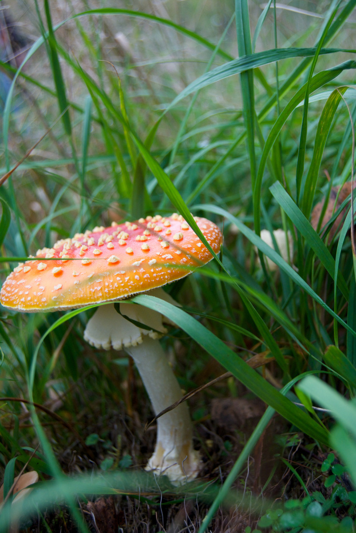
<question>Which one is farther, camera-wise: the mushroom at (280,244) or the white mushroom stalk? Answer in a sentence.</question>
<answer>In this photo, of the mushroom at (280,244) and the white mushroom stalk, the more distant one is the mushroom.</answer>
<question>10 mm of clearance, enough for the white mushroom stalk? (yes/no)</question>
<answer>No</answer>
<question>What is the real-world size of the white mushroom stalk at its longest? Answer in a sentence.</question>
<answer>Taking its longest dimension, the white mushroom stalk measures about 138 mm.</answer>
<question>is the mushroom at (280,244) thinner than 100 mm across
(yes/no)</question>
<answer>Yes</answer>
